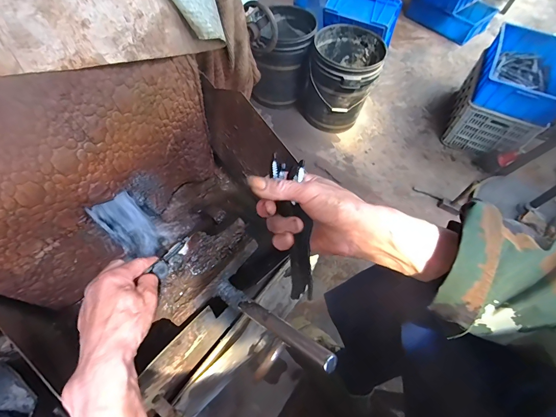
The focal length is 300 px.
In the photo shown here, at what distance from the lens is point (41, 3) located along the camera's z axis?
31.4cm

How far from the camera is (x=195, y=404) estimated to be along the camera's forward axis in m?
0.612

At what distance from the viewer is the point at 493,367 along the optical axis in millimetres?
351

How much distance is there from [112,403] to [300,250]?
219 mm

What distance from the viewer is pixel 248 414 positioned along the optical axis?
105.1 cm

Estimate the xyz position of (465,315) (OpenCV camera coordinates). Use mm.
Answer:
(165, 95, 276)

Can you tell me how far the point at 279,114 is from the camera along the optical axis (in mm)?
1876

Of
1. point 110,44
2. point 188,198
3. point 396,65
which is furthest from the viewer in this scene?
point 396,65

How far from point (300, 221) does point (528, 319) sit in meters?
0.213

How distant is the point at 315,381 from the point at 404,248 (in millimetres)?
516

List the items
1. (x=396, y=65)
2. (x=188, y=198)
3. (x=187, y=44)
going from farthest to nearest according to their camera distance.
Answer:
(x=396, y=65), (x=188, y=198), (x=187, y=44)

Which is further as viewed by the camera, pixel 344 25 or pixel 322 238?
pixel 344 25

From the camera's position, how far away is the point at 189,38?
45.1 centimetres

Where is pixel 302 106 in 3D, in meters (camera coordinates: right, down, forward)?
(0.140, -0.597, 1.791)

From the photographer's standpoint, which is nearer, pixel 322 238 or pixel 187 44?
pixel 322 238

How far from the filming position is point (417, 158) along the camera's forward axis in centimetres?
174.4

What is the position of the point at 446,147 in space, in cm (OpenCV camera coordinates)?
(96.4, -34.7, 178.9)

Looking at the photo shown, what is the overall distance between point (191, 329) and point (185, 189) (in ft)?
1.271

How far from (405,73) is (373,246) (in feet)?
7.372

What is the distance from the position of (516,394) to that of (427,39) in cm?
273.7

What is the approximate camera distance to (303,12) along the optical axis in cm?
172.0

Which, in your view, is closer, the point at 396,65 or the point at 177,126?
the point at 177,126

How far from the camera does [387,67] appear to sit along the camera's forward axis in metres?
2.209
